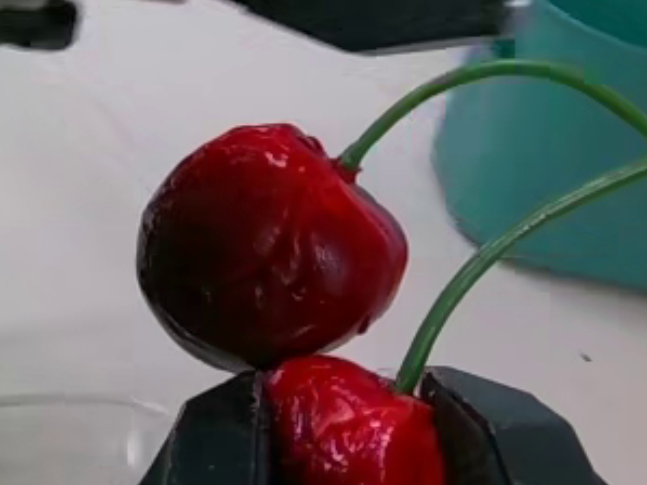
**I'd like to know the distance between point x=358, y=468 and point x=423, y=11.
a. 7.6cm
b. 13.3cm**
a.

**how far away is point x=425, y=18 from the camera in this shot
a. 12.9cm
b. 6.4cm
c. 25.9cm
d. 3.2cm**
a.

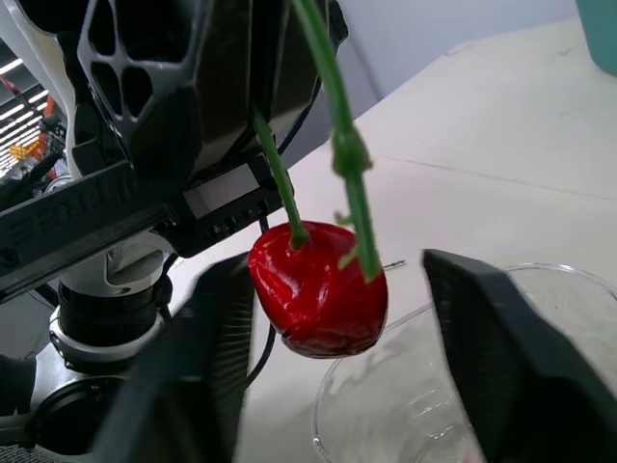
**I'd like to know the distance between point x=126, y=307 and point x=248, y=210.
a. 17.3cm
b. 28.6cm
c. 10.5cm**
a.

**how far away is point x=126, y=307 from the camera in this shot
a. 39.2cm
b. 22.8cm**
b.

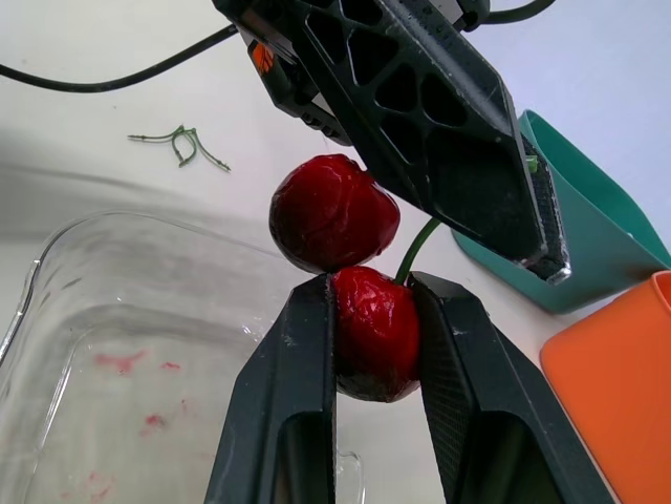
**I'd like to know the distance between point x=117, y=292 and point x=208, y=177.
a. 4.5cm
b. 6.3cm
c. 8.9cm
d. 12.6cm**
d.

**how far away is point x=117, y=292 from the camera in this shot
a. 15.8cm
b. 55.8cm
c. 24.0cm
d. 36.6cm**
c.

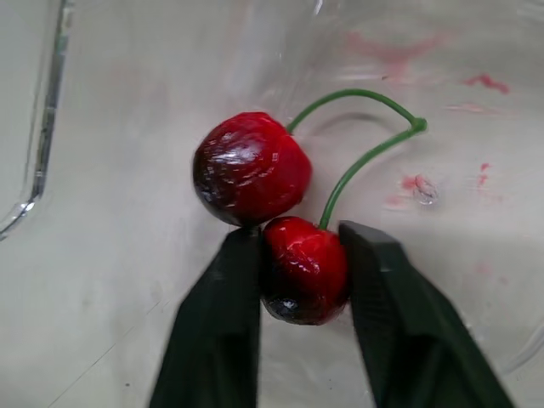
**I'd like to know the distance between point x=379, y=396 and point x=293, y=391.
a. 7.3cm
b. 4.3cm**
b.

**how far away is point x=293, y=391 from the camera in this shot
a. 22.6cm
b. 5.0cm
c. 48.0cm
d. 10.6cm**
d.

